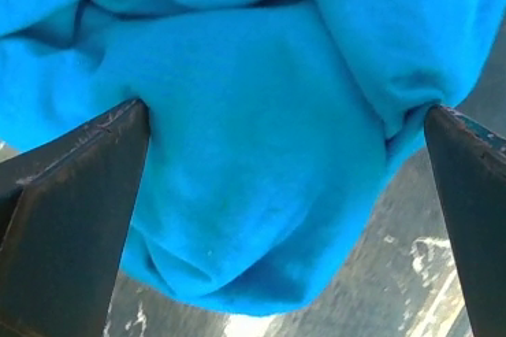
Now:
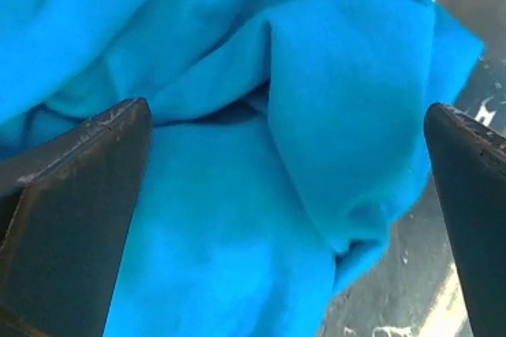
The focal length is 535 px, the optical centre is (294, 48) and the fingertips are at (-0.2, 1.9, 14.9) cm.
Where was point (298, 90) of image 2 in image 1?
out of view
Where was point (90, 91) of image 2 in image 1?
out of view
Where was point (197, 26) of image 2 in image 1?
out of view
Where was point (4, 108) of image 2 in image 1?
out of view
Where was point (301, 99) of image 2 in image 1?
out of view
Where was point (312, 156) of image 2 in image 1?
[363, 31]
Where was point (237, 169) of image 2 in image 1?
[287, 57]
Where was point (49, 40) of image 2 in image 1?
out of view
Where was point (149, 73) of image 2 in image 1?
out of view
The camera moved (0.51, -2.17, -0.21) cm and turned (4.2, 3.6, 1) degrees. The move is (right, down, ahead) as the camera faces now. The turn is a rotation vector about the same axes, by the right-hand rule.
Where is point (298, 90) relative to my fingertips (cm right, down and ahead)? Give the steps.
Same point in image 1: out of view, so can't triangulate
Estimated depth ≈ 14.9 cm
Right of the camera = (x - centre x) × depth / focal length = (298 - 294) × 14.9 / 535 = 0.1 cm
Down from the camera = (y - centre y) × depth / focal length = (90 - 48) × 14.9 / 535 = 1.2 cm
From the fingertips = (right, down, depth) - fingertips = (0.1, 1.2, 14.9) - (-0.2, 1.9, 14.9) = (0.3, -0.7, 0.0) cm
Between the fingers? maybe
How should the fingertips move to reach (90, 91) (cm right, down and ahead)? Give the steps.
Same point in image 1: out of view, so can't triangulate
Estimated depth ≈ 16.9 cm
Right of the camera = (x - centre x) × depth / focal length = (90 - 294) × 16.9 / 535 = -6.4 cm
Down from the camera = (y - centre y) × depth / focal length = (91 - 48) × 16.9 / 535 = 1.4 cm
From the fingertips = (right, down, depth) - fingertips = (-6.4, 1.4, 16.9) - (-0.2, 1.9, 14.9) = (-6.2, -0.5, 2.0) cm
Between the fingers? no
